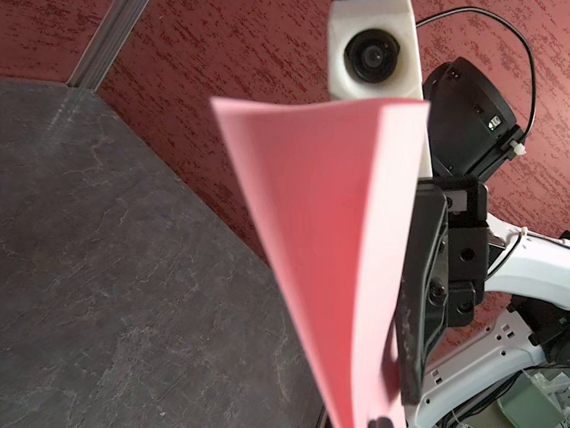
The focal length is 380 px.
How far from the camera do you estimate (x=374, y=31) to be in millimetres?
138

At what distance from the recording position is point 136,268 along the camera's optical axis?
602 millimetres

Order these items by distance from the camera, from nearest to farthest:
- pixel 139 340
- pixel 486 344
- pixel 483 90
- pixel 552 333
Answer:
pixel 483 90
pixel 552 333
pixel 486 344
pixel 139 340

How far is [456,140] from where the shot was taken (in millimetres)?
227

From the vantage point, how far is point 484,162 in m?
0.245

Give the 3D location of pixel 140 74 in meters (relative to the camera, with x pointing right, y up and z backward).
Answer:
(-0.279, 0.265, -0.857)

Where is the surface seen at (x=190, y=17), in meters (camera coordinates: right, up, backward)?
(-0.172, 0.356, -0.796)

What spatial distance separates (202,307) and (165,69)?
1.549 ft

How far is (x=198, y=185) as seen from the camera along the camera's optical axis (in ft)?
2.860

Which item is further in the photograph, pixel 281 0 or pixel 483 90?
pixel 281 0

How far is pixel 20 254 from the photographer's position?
0.512 metres

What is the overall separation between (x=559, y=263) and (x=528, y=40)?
46.1 centimetres

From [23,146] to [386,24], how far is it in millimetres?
646

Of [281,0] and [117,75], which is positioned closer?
[281,0]

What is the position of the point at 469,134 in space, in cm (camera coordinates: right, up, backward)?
(11.9, 4.8, -22.4)

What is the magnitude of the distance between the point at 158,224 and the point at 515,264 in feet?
1.881

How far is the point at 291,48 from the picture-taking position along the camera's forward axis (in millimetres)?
743

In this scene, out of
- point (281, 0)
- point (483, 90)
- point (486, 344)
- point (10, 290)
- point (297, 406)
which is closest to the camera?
point (483, 90)

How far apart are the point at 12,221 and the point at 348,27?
0.531m

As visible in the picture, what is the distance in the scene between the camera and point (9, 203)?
21.86 inches

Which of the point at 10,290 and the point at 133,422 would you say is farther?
the point at 10,290

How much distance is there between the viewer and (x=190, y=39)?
31.72 inches

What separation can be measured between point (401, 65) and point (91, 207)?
590mm
